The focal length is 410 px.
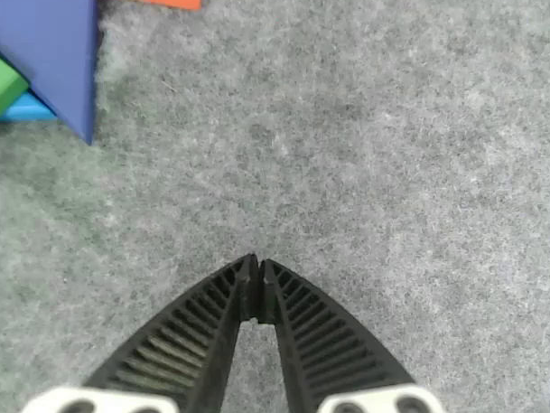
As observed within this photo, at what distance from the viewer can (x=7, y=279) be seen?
0.121m

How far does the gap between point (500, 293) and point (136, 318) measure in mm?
133

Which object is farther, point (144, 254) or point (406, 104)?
point (406, 104)

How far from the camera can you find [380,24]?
0.503 feet

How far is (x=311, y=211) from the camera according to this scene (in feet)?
0.472

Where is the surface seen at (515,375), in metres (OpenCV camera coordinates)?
(0.091, 0.064, 0.156)

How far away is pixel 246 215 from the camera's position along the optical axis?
0.139 m

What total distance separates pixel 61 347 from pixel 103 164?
5.6 centimetres

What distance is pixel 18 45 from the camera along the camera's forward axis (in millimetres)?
117

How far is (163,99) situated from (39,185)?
46 mm

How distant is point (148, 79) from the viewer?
133 mm

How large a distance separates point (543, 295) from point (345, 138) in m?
0.101

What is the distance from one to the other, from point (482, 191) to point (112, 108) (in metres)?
0.138

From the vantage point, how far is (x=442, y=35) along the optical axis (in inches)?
6.27

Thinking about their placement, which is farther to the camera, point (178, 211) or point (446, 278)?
point (446, 278)

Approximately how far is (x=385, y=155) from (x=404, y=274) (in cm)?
4.4

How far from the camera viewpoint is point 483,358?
153 mm

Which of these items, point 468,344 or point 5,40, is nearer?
point 5,40

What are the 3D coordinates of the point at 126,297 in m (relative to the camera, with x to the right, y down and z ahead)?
(-0.046, 0.028, 0.128)

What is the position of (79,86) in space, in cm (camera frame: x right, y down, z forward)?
(-5.8, -3.5, 12.1)

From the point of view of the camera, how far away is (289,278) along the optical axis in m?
0.118
